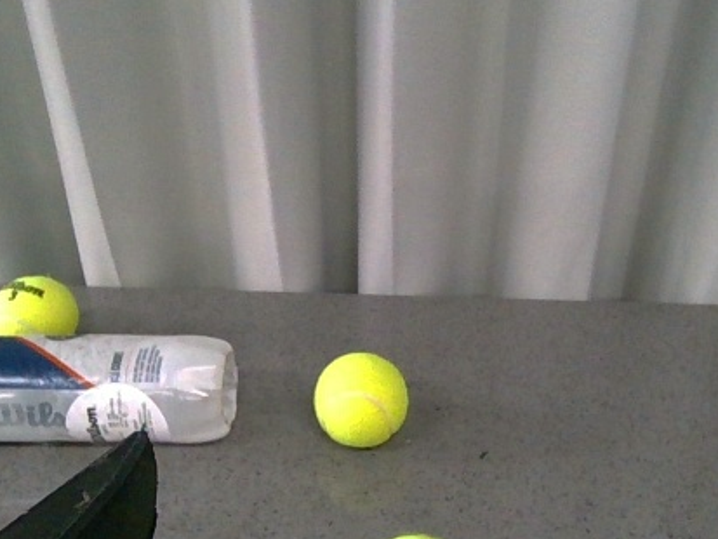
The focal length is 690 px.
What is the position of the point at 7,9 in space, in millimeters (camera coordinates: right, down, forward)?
(-296, -219, 598)

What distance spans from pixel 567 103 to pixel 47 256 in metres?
0.540

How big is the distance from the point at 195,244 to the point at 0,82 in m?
0.226

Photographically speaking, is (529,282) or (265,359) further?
(529,282)

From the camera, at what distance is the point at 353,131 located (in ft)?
2.120

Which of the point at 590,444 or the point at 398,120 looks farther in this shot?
the point at 398,120

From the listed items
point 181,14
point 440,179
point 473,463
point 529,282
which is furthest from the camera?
point 529,282

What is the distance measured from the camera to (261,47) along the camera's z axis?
0.575 m

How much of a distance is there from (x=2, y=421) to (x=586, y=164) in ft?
1.695

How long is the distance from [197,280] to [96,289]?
3.97 inches

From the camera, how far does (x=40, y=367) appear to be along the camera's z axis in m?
0.481

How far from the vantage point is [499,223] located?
2.231 feet

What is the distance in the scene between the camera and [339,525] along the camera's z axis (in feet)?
1.421

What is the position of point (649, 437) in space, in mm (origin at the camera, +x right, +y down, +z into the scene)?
(219, 127, 509)

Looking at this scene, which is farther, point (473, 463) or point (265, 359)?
point (265, 359)

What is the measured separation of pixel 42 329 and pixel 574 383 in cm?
44.3

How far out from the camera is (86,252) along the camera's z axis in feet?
2.272

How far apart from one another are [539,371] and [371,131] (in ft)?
0.837

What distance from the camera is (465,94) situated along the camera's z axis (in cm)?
61.2

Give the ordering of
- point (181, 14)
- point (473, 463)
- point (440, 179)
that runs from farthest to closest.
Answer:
point (440, 179)
point (181, 14)
point (473, 463)

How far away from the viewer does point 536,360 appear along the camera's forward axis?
0.599 meters

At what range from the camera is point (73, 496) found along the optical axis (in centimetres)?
8.2

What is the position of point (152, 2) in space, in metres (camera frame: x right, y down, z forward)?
(-0.173, -0.223, 0.593)
